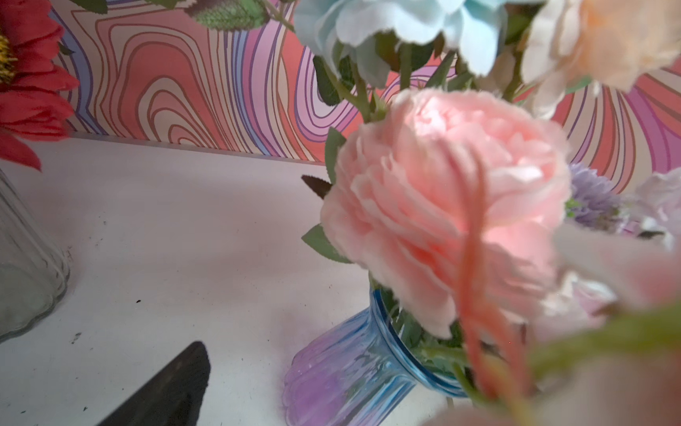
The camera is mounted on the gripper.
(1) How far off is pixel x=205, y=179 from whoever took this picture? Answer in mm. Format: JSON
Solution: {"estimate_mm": 465}
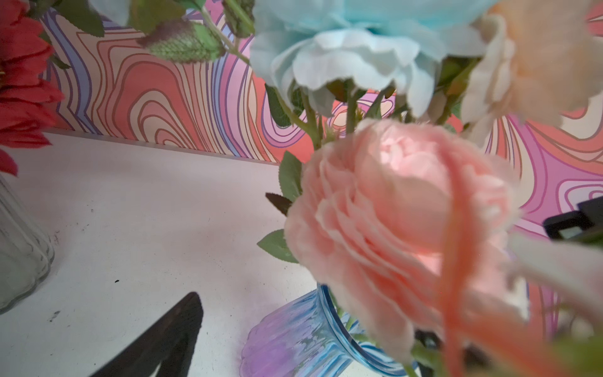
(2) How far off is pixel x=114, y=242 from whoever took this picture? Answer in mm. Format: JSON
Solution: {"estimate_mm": 304}
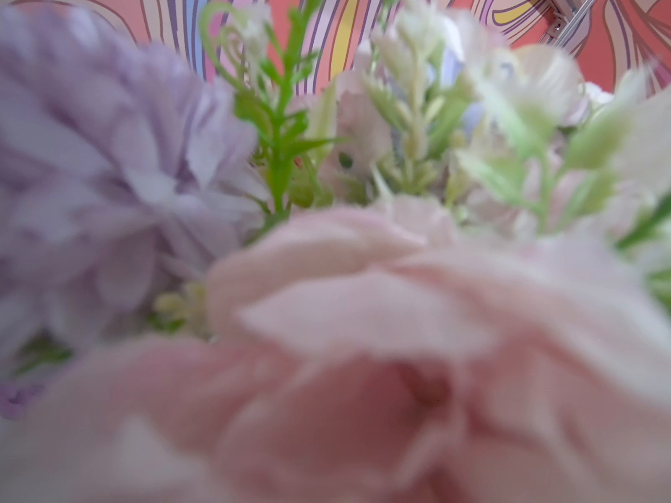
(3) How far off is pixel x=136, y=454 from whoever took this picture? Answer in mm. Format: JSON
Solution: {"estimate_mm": 39}
